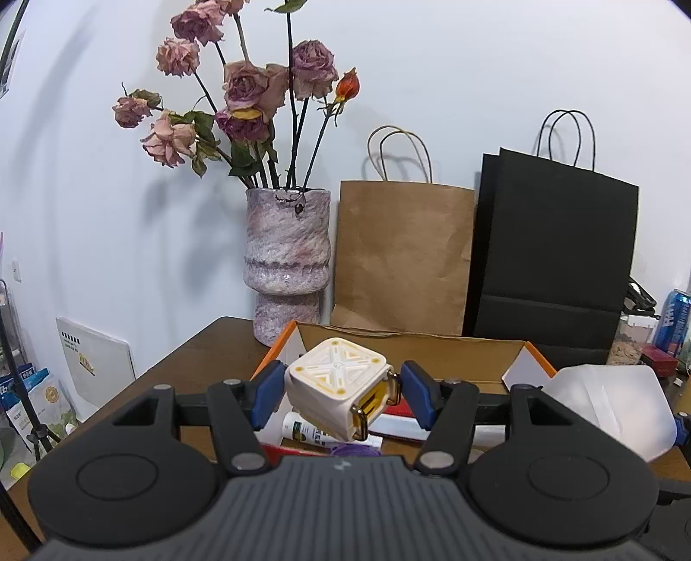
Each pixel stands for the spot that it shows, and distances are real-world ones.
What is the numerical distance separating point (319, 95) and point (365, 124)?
0.566 ft

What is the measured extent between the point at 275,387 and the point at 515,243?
0.378m

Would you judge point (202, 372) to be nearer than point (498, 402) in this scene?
No

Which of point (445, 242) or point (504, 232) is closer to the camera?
point (504, 232)

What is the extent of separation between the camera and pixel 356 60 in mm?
446

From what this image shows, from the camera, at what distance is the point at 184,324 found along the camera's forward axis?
2.148 ft

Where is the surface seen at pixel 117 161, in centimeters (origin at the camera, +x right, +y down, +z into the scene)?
(-53.6, -30.2, 58.2)

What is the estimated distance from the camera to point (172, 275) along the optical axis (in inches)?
24.69

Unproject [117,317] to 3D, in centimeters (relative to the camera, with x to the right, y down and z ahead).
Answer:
(-60.2, 7.8, 70.3)

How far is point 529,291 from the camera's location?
39.0 centimetres

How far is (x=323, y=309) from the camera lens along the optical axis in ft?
1.830

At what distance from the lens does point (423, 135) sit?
0.464 metres

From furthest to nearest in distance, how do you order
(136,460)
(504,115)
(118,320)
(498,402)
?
(118,320)
(504,115)
(498,402)
(136,460)

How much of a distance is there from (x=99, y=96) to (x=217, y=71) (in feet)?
1.341

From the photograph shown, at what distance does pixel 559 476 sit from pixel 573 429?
0.065 feet

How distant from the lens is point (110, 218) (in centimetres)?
62.6

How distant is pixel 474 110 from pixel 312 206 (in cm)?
31.0

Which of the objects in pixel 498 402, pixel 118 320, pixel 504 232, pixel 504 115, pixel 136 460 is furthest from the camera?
pixel 118 320

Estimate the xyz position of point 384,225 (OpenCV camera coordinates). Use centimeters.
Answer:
(5.9, -9.2, 46.3)

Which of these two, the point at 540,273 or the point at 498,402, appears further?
the point at 540,273

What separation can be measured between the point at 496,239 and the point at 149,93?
0.565m

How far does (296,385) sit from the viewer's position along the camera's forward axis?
5.35 inches

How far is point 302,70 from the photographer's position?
0.292 m
